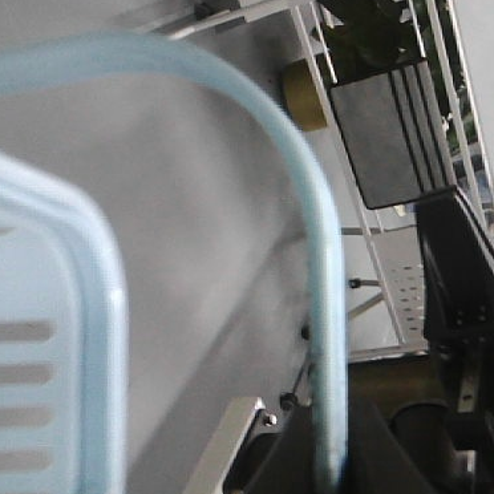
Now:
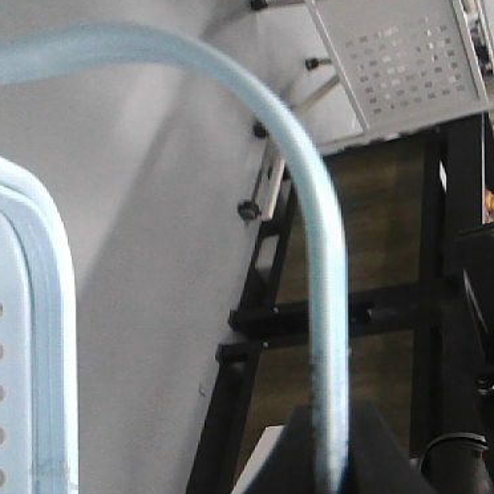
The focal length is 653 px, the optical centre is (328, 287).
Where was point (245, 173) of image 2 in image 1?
[289, 368]
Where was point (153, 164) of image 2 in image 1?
[219, 347]
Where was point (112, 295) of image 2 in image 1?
[165, 457]
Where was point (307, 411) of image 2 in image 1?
on the gripper
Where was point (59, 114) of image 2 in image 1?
[157, 297]
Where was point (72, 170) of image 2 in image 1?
[157, 343]
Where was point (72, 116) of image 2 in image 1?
[166, 299]
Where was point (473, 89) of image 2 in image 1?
out of view
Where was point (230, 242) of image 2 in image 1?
hidden
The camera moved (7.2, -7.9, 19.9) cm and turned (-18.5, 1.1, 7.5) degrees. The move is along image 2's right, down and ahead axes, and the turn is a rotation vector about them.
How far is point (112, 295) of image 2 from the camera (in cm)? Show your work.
In image 1: (165, 457)
Lens distortion: small
With the camera's turn undone = (165, 457) rotated by (18.5, -1.1, -7.5) degrees = (167, 263)
Shift in x = 167 − 112 = 55 px
Pixels from centre = 167 − 328 = -161 px
Depth = (focal length × move right − pixels from centre × move ahead) ÷ shift = (653 × 7.2 − (-161) × 19.9) ÷ 55 = (4701.6 − (-3203.9)) ÷ 55 = 7905.5 ÷ 55 = 143.7 cm
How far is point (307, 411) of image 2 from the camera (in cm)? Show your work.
In image 1: it moves with the camera, so can't triangulate
Depth by eye ≈ 11.1 cm
